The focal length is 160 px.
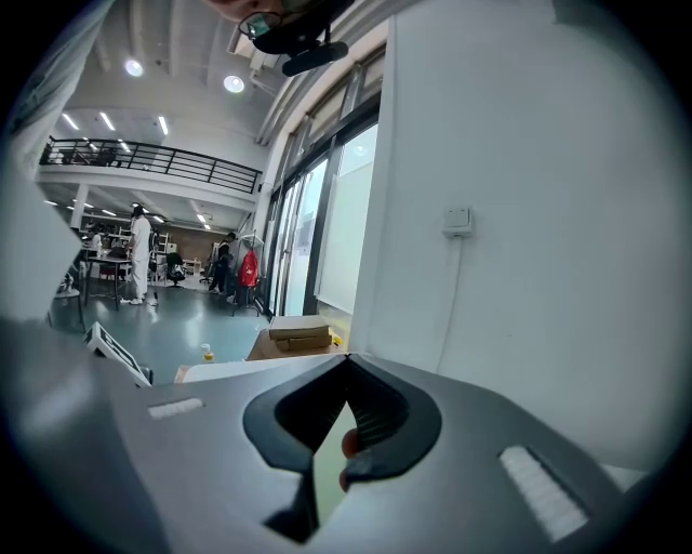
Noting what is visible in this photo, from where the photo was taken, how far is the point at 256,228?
3581 mm

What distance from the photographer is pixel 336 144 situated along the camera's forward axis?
1545 mm

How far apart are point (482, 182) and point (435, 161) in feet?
0.63

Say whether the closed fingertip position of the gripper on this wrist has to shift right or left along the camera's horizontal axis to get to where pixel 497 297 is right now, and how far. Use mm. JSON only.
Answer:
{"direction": "right", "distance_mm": 392}

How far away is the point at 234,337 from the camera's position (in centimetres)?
193.6

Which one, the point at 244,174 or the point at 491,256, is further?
the point at 244,174

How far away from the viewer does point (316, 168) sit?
1.99m

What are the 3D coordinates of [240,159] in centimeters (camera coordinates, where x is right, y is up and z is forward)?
(-322.2, 344.0, 380.5)

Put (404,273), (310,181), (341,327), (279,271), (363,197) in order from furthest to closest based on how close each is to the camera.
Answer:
(279,271), (310,181), (341,327), (363,197), (404,273)

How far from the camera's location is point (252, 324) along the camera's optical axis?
7.892ft

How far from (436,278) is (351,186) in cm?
121.6

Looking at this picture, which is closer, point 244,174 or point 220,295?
point 220,295

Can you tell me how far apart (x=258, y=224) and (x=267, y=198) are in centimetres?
68.6

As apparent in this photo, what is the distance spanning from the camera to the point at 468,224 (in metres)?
0.38

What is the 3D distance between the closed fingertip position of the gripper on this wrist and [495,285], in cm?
45.4

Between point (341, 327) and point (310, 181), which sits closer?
point (341, 327)

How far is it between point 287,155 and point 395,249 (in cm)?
437.6

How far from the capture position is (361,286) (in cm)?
66.4

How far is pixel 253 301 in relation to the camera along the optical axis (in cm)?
308.0

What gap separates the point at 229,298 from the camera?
3.05m

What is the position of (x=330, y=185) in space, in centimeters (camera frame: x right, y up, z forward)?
(-18.1, 91.9, 157.8)

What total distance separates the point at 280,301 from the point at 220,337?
1022mm

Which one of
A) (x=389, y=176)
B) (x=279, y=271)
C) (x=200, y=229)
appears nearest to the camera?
(x=389, y=176)

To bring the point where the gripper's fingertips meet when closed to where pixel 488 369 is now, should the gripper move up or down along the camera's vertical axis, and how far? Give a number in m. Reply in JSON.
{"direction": "down", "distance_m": 0.198}

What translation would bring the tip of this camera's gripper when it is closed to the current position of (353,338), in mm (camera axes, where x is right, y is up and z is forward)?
(30, -221, 562)

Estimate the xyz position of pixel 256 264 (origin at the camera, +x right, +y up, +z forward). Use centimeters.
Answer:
(-157.3, 16.1, 261.8)

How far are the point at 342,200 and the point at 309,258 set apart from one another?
0.65 meters
